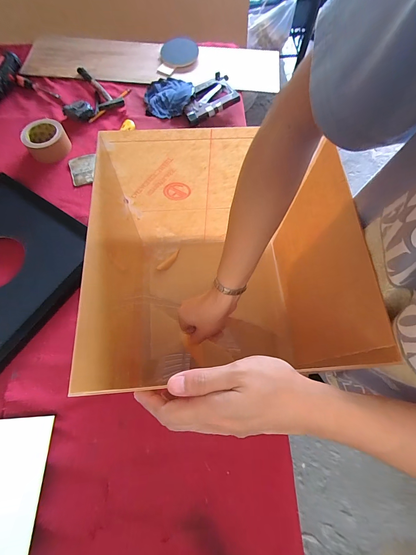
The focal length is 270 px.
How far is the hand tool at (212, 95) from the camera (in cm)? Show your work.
Edges: (186, 119), (236, 91)
Actual size across the line of sight ≈ 16.9 cm
Apparent size = √((236 − 186)² + (119 − 91)²) = 57 px
Depth = focal length × actual size ÷ apparent size = 270 × 16.9 ÷ 57 = 80.1 cm
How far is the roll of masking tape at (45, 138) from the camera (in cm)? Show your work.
Edges: (34, 121), (58, 161)
Actual size across the line of sight ≈ 12.5 cm
Apparent size = √((58 − 34)² + (161 − 121)²) = 47 px
Depth = focal length × actual size ÷ apparent size = 270 × 12.5 ÷ 47 = 71.8 cm
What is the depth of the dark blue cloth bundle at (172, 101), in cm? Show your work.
Edges: (143, 98), (191, 98)
Actual size across the line of sight ≈ 14.2 cm
Apparent size = 191 − 143 = 48 px
Depth = focal length × actual size ÷ apparent size = 270 × 14.2 ÷ 48 = 79.9 cm
